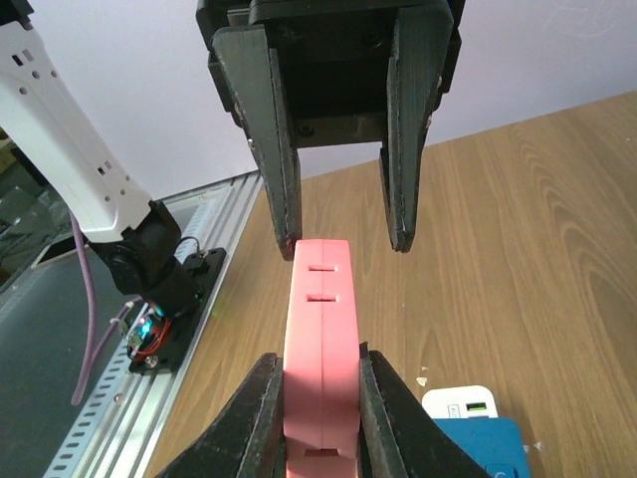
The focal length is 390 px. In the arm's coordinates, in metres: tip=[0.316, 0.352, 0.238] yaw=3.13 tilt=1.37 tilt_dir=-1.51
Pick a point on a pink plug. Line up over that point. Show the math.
Pink plug: at (320, 329)
Spot straight below the gripper: (322, 374)
Gap right in the picture ≈ 0.004 m
Gap up in the picture ≈ 0.003 m
Picture right, in the arm's axes = (cos(yaw), sin(yaw)) = (cos(3.13), sin(3.13)) = (-1.000, 0.012)
Picture up, in the arm's axes = (-sin(yaw), cos(yaw)) = (-0.012, -1.000)
Move = gap right × picture right + gap up × picture up = 0.004 × (-1.000, 0.012) + 0.003 × (-0.012, -1.000) = (-0.004, -0.003) m
Goal = tip + move = (0.316, 0.352) + (-0.004, -0.003) = (0.312, 0.349) m
Distance to move = √((-0.004)² + (-0.003)²) = 0.005 m
Lined up already (within 0.02 m)? 0.005 < 0.02, so yes
